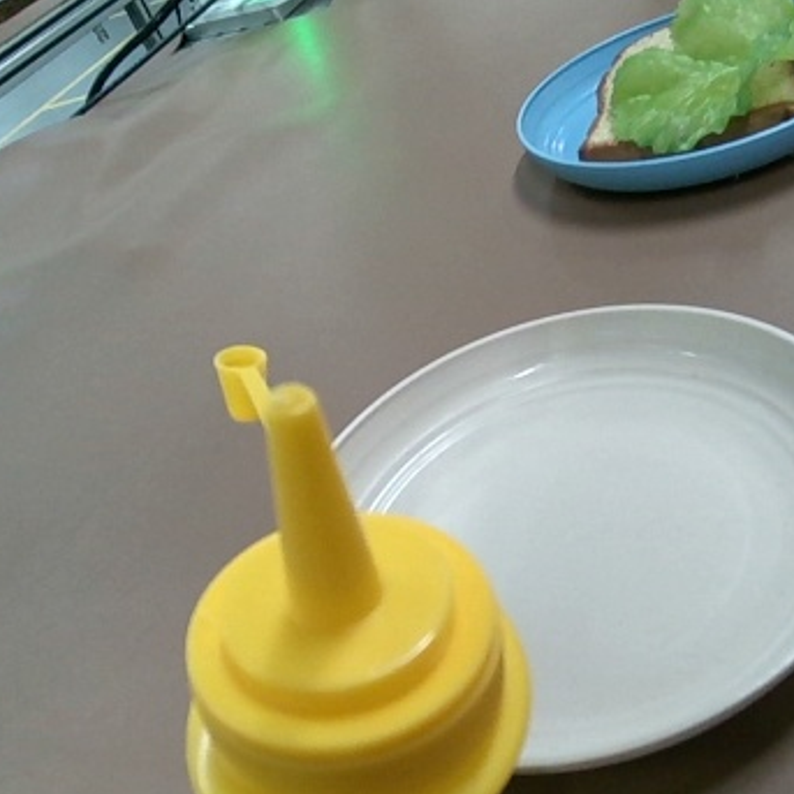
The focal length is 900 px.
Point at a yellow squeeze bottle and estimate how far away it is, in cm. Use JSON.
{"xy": [350, 649], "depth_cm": 10.3}
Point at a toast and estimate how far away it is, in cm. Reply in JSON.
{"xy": [783, 77], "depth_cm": 44.5}
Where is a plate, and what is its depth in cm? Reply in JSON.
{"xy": [660, 475], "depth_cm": 31.1}
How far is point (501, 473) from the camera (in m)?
0.338
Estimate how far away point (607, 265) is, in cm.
42.6
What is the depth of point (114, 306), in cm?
58.0
